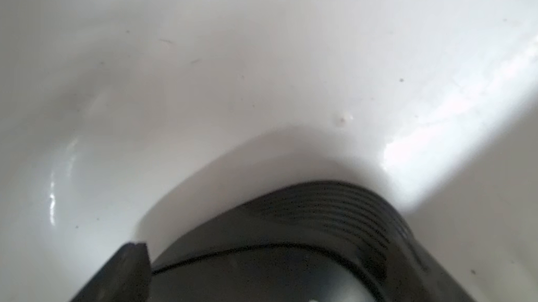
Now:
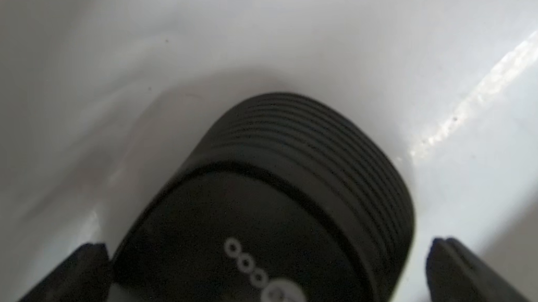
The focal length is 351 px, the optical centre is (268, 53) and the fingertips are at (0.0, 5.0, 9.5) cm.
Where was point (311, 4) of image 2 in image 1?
out of view
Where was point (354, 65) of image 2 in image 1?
[313, 23]
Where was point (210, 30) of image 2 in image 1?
out of view
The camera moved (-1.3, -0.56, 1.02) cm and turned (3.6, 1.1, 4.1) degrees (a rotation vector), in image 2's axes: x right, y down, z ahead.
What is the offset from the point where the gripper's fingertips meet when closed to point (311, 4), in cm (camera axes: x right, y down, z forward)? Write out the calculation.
Match in image 1: out of view, so can't triangulate
Depth by eye ≈ 9.4 cm
Right of the camera = (x - centre x) × depth / focal length = (311 - 268) × 9.4 / 351 = 1.2 cm
Down from the camera = (y - centre y) × depth / focal length = (4 - 53) × 9.4 / 351 = -1.3 cm
From the fingertips = (right, down, depth) - fingertips = (1.2, -1.3, 9.4) - (0.0, 5.0, 9.5) = (1.2, -6.3, -0.1) cm
Would closing now pinch that exact spot? no
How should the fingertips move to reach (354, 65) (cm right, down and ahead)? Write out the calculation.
Match in image 1: (313, 23)
Lens distortion: small
With the camera's turn undone = (313, 23) rotated by (-3.6, -1.1, -4.1) degrees = (305, 42)
Disparity in x = 305 - 354 = -49 px
Pixels from centre = 305 - 268 = 37 px
Depth = (focal length × move right - pixels from centre × move ahead) / disparity = (351 × (-1.3) - 37 × 1.02) / (-49) = (-456.3 - 37.74) / (-49) = -494.04 / (-49) = 10.1 cm
Right of the camera = (x - centre x) × depth / focal length = (354 - 268) × 10.1 / 351 = 2.5 cm
Down from the camera = (y - centre y) × depth / focal length = (65 - 53) × 10.1 / 351 = 0.3 cm
From the fingertips = (right, down, depth) - fingertips = (2.5, 0.3, 10.1) - (0.0, 5.0, 9.5) = (2.5, -4.7, 0.6) cm
Would closing now pinch that exact spot? no
